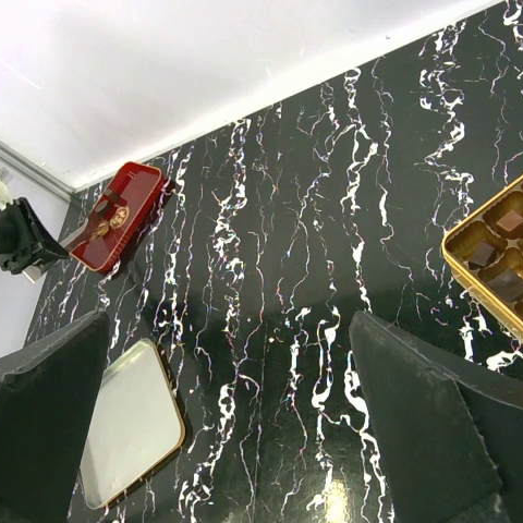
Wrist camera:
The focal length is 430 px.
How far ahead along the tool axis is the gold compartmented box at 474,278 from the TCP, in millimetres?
158 millimetres forward.
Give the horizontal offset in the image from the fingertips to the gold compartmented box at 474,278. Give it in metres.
0.222 metres right, more or less.
